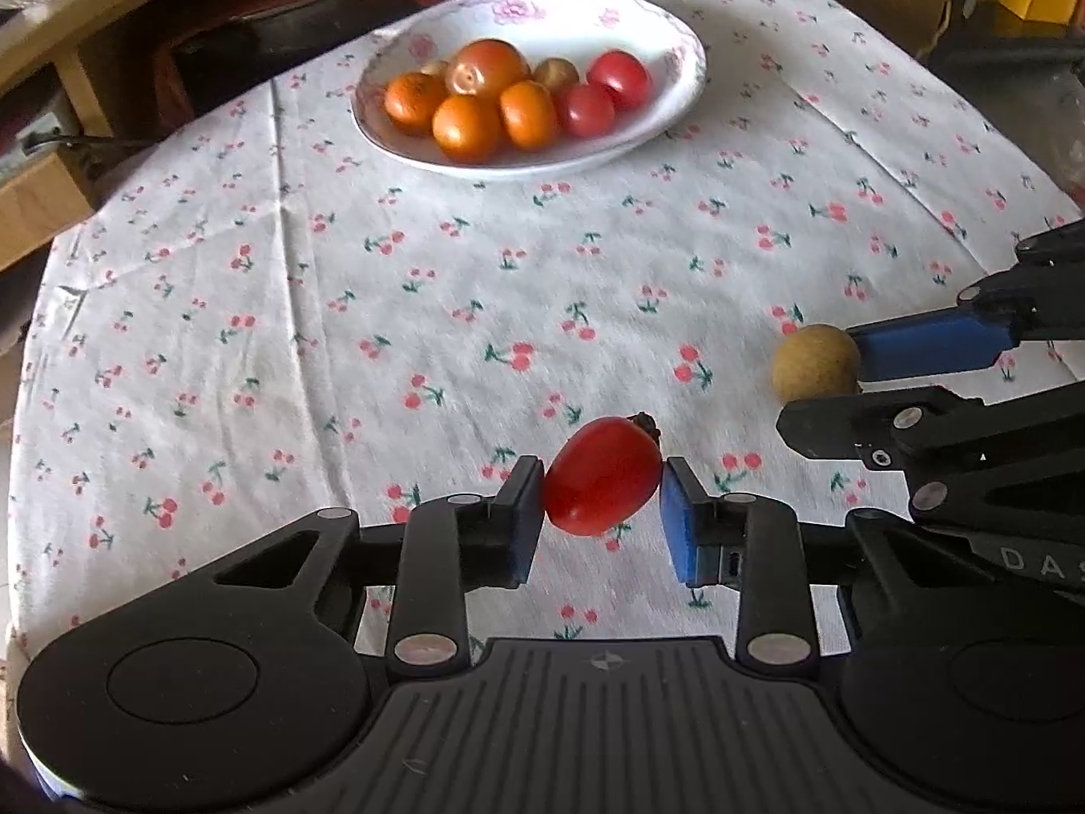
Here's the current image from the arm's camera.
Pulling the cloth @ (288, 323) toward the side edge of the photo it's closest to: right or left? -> left
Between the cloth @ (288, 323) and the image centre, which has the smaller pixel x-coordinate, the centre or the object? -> the object
